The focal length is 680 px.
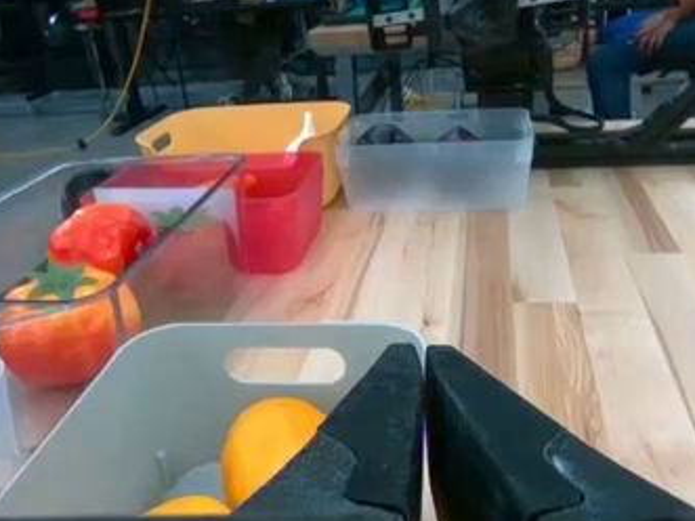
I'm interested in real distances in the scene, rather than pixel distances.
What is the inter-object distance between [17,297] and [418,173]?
36.4 centimetres

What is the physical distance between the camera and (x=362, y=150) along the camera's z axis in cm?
63.5

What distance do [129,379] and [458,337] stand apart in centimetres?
21.9

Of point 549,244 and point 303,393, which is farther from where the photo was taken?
point 549,244

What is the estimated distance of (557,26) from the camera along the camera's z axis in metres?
0.543

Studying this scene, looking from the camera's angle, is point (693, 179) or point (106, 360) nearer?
point (106, 360)

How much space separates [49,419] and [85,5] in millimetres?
3809

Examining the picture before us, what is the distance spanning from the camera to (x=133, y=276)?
398 millimetres

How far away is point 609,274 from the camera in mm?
500

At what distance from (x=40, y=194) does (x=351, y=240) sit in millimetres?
253

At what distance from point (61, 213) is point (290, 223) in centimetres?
18.7

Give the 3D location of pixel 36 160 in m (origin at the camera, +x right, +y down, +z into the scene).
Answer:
(-1.806, -0.579, 3.968)

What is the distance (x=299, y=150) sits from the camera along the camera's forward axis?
0.633 meters

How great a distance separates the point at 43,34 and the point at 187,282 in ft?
14.114

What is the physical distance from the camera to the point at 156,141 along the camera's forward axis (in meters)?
0.714

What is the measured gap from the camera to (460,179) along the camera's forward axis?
2.073 ft

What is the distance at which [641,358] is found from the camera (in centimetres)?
40.3

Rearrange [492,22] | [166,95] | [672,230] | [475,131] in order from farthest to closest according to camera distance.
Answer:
[166,95], [475,131], [672,230], [492,22]

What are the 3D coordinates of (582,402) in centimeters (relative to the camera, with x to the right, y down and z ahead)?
(12.9, 7.8, 37.2)

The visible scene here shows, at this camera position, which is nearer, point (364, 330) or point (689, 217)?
point (364, 330)

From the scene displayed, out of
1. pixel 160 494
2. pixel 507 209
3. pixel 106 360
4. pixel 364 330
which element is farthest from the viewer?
pixel 507 209

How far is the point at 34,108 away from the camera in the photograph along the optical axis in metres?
4.634

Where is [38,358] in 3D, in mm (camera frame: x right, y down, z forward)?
(-180, 57, 397)
